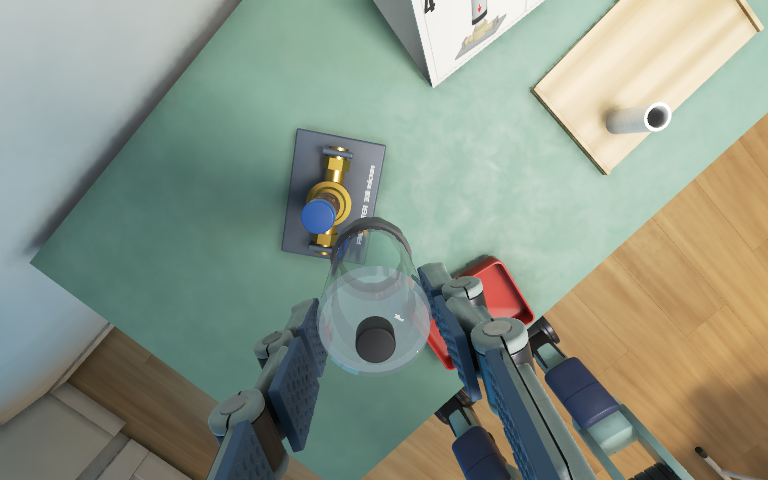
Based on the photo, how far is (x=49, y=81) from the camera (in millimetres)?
340

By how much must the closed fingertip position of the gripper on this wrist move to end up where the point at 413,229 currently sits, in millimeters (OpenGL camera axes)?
(47, 52, -362)

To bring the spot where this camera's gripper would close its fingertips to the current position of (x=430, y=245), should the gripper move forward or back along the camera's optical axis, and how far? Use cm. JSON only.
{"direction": "forward", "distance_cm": 36.9}

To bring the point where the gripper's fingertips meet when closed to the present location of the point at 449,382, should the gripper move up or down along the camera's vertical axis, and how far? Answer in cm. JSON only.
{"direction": "down", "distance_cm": 19.0}

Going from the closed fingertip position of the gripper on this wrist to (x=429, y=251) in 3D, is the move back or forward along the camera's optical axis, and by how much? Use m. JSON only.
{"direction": "forward", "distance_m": 0.371}

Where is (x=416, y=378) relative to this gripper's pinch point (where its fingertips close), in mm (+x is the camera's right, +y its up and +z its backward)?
(56, -182, -417)

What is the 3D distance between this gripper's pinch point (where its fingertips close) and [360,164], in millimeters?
358

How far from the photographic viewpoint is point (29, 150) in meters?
0.384

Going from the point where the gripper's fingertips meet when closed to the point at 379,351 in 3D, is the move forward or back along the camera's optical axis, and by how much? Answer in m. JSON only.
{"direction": "back", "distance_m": 0.021}

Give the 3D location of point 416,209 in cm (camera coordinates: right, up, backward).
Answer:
(4.6, 4.3, -52.2)

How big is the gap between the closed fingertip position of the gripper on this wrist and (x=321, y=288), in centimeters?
38.8

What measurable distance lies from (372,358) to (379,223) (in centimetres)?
11.7

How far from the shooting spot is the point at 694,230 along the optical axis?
4.427 feet

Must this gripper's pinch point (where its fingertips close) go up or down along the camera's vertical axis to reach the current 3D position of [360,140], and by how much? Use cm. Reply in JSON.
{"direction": "up", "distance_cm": 16.9}

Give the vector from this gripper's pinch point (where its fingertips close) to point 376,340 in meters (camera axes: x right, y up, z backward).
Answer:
(0.001, -0.002, 0.022)

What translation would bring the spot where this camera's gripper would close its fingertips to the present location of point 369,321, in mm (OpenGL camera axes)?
(-2, 4, 17)

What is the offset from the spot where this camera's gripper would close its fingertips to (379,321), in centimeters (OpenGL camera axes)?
(0.2, 0.4, 1.8)

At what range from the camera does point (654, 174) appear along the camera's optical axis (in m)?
0.525
